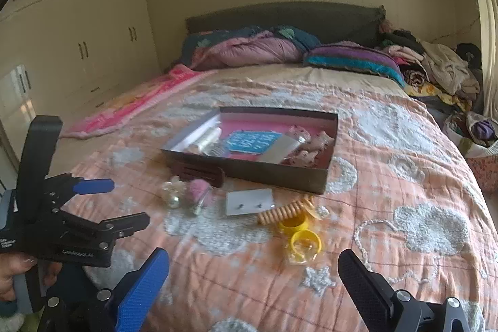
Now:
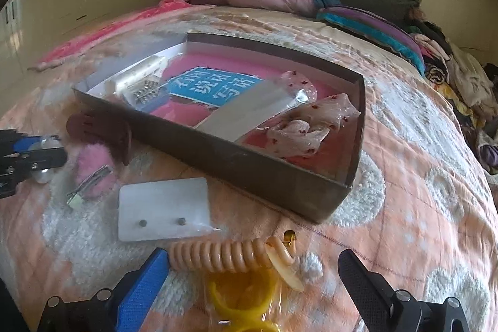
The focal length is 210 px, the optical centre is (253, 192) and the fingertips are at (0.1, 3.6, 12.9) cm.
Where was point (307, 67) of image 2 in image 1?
[303, 118]
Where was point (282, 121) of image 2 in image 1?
[295, 153]
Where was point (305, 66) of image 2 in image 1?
[302, 118]
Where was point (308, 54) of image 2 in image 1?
[302, 110]
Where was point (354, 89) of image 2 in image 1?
[333, 124]
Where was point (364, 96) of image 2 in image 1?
[337, 129]
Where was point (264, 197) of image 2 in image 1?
[295, 187]
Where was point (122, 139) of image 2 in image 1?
[216, 174]
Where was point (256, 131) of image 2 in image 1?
[284, 160]
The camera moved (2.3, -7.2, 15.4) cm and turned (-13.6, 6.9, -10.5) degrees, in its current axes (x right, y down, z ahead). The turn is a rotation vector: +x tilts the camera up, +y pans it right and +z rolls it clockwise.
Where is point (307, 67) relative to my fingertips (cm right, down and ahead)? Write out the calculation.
Match in image 1: (303, 118)
Lens distortion: too large to triangulate
Depth ≈ 25.1 cm
Right of the camera ≈ 7.6 cm
Down from the camera ≈ -17.6 cm
Offset = (right, down, depth) − fingertips = (7.6, -17.6, 25.1) − (0.1, 3.6, 12.9) = (7.5, -21.2, 12.2) cm
Is that point where the fingertips would close? no
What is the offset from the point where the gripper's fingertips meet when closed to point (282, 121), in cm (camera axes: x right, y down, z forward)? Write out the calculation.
Match in image 1: (295, 153)
Lens distortion: too large to triangulate
Depth ≈ 14.9 cm
Right of the camera ≈ 2.1 cm
Down from the camera ≈ -5.3 cm
Offset = (right, down, depth) − fingertips = (2.1, -5.3, 14.9) − (0.1, 3.6, 12.9) = (2.0, -8.9, 2.0) cm
Is that point where the fingertips would close? no
